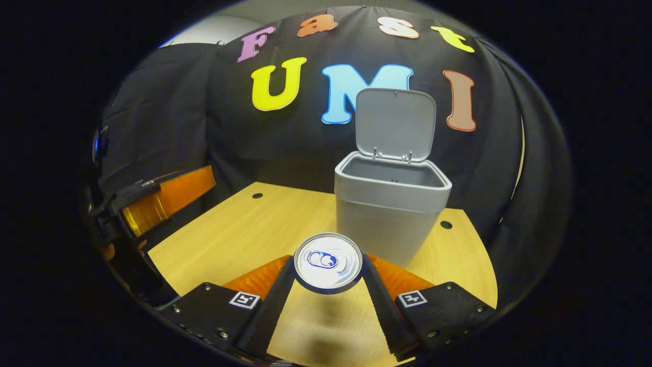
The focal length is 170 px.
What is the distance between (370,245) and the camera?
0.295 m

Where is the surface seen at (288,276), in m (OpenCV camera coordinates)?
(-0.033, 0.081, 0.112)

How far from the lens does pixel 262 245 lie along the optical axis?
1.323ft

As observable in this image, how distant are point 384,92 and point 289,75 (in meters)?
0.481

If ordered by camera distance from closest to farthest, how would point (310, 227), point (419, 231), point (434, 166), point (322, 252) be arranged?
point (322, 252) → point (419, 231) → point (434, 166) → point (310, 227)

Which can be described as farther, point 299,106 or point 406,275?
point 299,106

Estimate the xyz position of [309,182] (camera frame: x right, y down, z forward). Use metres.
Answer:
(-0.085, -0.032, 0.757)

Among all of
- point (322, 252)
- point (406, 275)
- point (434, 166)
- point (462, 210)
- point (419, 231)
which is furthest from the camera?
point (462, 210)

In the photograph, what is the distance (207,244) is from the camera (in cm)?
36.3

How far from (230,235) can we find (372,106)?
22.61 inches

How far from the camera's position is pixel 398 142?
1.152 feet

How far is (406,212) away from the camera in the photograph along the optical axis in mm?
231

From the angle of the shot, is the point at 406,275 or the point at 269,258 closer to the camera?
the point at 406,275

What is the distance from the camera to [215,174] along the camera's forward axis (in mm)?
811

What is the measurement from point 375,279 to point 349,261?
34 mm

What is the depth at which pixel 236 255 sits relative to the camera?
35.2 centimetres

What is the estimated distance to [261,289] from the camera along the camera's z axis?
0.261 ft

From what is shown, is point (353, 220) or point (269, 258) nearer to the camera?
point (353, 220)

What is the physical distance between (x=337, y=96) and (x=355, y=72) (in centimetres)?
13.6

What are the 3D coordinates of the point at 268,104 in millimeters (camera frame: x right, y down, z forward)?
(-272, -434, 608)

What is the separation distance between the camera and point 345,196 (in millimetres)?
264

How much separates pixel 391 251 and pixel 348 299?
5.86 inches

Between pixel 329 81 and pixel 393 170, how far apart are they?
0.462m
